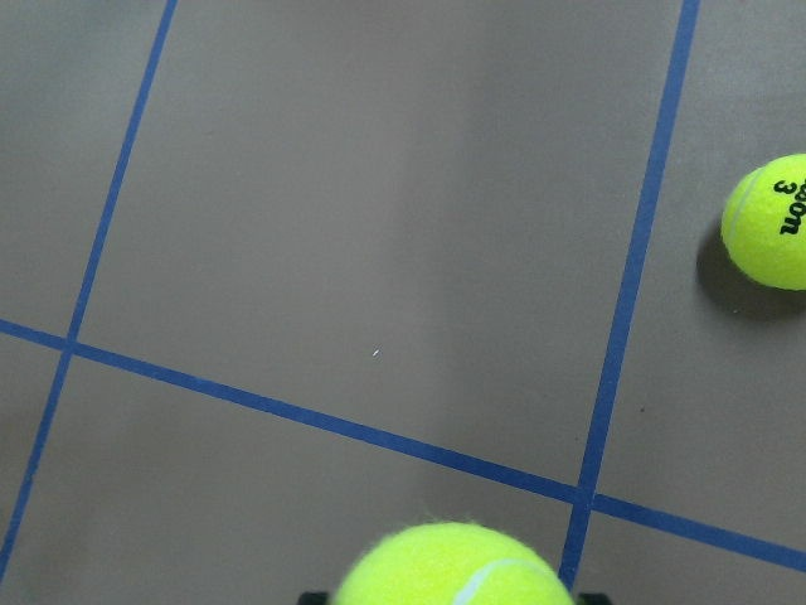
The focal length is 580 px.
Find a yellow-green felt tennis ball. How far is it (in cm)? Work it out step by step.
Position in the image: (765, 208)
Opposite edges: (763, 167), (763, 284)
Size in pixels = 284 - 167 = 117 px
Real size: about 6.0 cm
Depth = focal length * real size / size in pixels = 580 * 6.0 / 117 = 29.7 cm
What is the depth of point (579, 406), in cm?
34.5
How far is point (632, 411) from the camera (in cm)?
33.7
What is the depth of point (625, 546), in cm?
32.6
